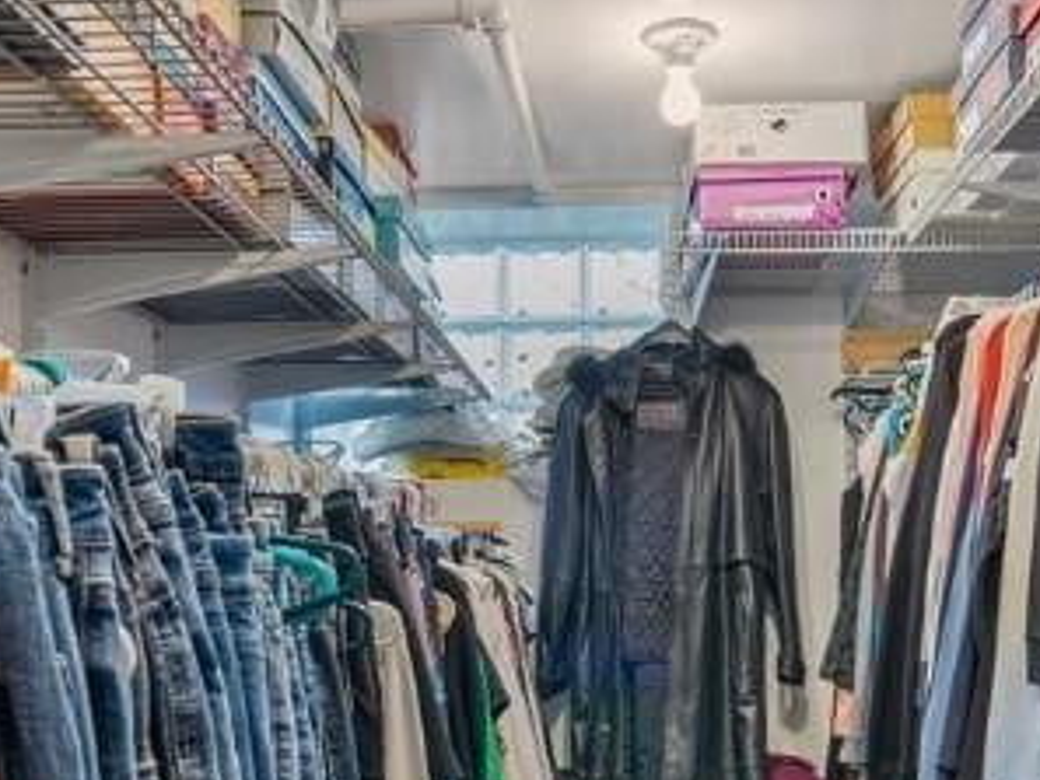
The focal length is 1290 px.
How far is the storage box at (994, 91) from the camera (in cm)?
223.9
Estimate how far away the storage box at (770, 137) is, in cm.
274.8
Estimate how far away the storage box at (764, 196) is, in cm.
272.9
